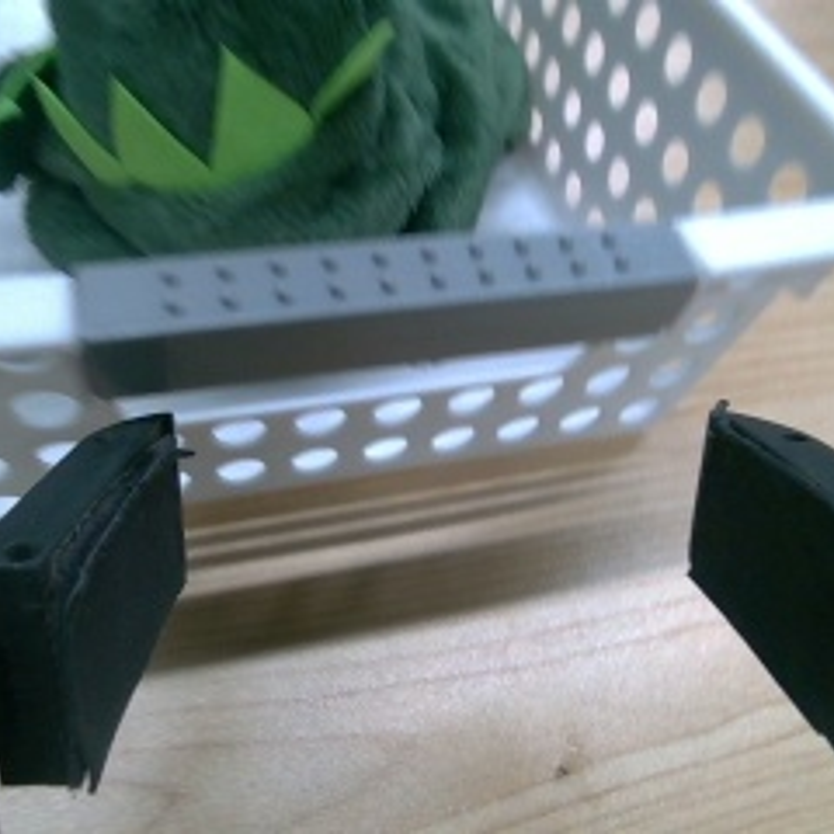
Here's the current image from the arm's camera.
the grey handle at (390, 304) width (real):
0.017 m.
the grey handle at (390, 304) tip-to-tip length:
0.083 m.
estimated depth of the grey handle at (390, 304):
0.098 m.
